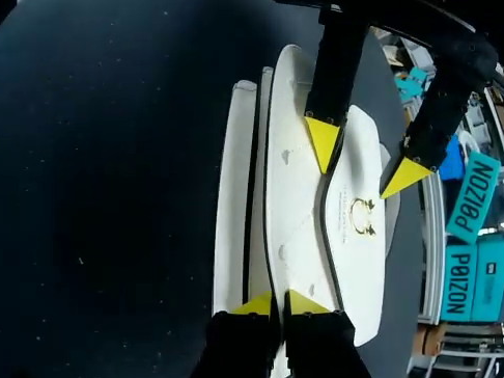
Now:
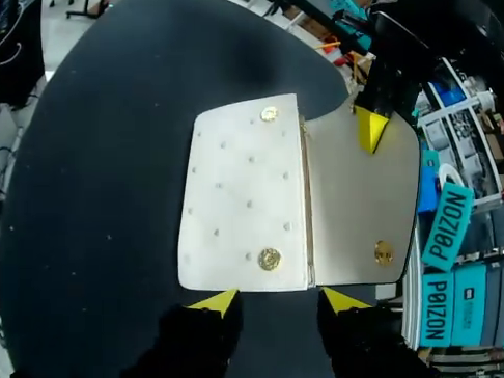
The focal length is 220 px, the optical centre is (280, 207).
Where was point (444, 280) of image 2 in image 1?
[467, 253]
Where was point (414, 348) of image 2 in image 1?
[435, 322]
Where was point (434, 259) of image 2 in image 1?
[459, 229]
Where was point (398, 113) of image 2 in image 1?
moved
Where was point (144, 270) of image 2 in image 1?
[162, 310]
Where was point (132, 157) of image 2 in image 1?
[118, 91]
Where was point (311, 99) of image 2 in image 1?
hidden
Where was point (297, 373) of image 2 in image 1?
out of view
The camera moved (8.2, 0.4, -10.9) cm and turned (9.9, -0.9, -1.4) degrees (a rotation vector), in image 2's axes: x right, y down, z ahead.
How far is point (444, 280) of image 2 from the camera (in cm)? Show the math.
Same point in image 1: (467, 253)
Lens distortion: too large to triangulate
Estimated depth ≈ 69.0 cm
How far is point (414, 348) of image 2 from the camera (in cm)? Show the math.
Same point in image 1: (435, 322)
Lens distortion: too large to triangulate
Estimated depth ≈ 67.7 cm
